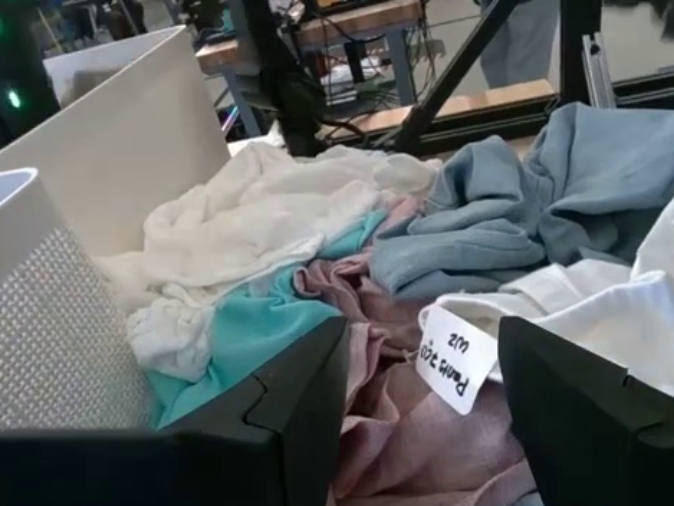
Between the pink cloth at <385, 429> and the label at <460, 361>, the distance is 4.5 cm.
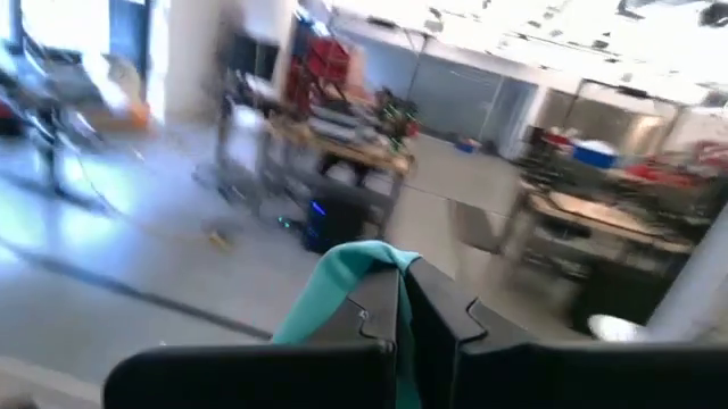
Between the point at <465, 292> and the point at <358, 208>, the distance is 280.9 cm.
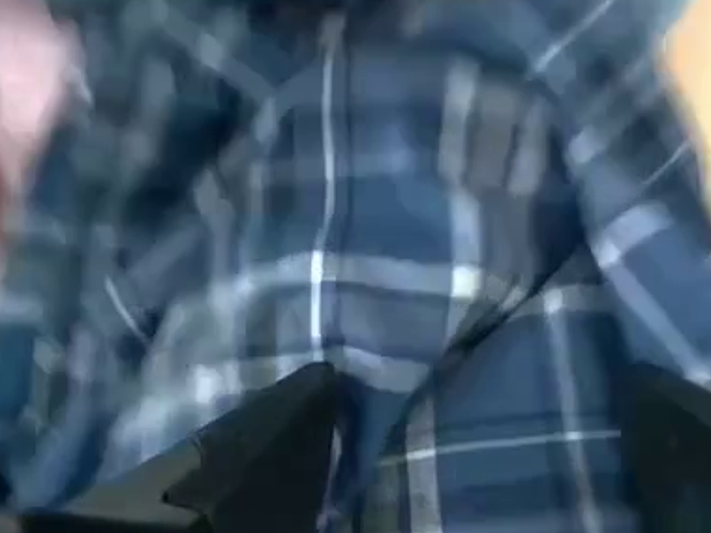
Between the plaid shirt at <445, 246> and the point at <576, 271>, the distance is 2.6 cm.
